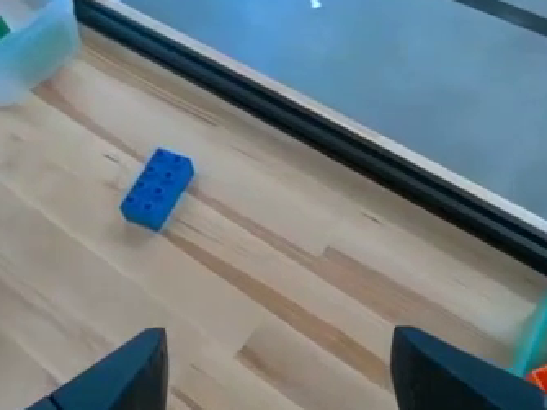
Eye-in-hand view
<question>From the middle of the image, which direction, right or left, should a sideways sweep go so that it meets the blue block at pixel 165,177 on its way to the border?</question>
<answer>left</answer>
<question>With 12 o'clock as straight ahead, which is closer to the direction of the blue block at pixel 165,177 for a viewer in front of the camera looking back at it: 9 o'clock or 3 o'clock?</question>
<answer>3 o'clock</answer>
